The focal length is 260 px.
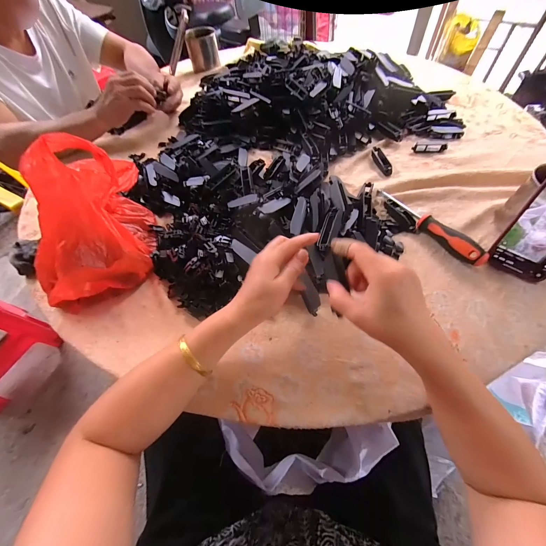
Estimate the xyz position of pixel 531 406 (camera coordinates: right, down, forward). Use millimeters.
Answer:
(516, 267, 521)

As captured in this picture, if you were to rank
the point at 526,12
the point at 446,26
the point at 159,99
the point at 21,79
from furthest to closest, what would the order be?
1. the point at 446,26
2. the point at 526,12
3. the point at 21,79
4. the point at 159,99

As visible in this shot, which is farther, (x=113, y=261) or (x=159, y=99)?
(x=159, y=99)

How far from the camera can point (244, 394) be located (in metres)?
0.320

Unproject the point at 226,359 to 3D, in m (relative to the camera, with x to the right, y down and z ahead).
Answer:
(-0.061, 0.113, 0.341)

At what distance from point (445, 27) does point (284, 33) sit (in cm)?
104.0

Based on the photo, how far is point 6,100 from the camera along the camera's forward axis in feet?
2.108

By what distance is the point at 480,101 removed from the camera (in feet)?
2.008

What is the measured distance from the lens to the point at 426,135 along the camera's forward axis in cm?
55.8

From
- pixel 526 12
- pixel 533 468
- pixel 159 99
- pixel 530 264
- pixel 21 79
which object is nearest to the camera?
pixel 533 468

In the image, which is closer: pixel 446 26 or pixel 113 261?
pixel 113 261

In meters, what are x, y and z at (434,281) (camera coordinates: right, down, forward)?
(0.239, 0.013, 0.387)

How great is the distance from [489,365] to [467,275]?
0.425ft

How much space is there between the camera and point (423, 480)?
0.448 metres

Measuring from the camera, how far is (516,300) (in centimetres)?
36.1

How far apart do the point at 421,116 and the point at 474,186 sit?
20.9 centimetres

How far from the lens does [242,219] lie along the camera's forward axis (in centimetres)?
43.1

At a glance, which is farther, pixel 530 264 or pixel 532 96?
pixel 532 96

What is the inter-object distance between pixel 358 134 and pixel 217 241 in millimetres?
399

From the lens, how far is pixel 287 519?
1.069ft

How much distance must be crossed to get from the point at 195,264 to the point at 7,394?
3.826 feet

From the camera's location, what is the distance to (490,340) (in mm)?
337

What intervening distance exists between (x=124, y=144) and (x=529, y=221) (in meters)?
0.789
